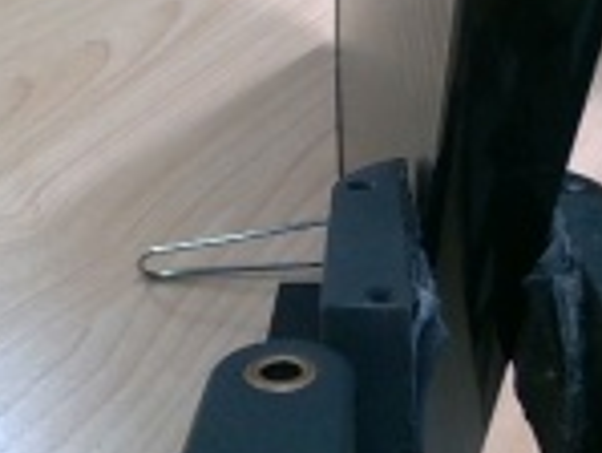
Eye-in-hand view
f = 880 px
(1) distance from camera to pixel <284, 99>? A rough figure will do. Tell me briefly.
Solution: Somewhere near 39 centimeters.
(2) distance from camera to pixel <264, 240>? A rough figure will do. Tell me briefly.
Solution: Somewhere near 33 centimeters.
(3) distance from camera to the board located at <470, 46>? A rough figure will do. Tell me briefly.
Solution: Somewhere near 8 centimeters.
(4) distance from camera to pixel <515, 240>? A rough figure will do. Tell me briefly.
Solution: Somewhere near 9 centimeters.
(5) distance from camera to pixel <232, 301>? A rough figure will do. Tell me briefly.
Solution: Somewhere near 31 centimeters.
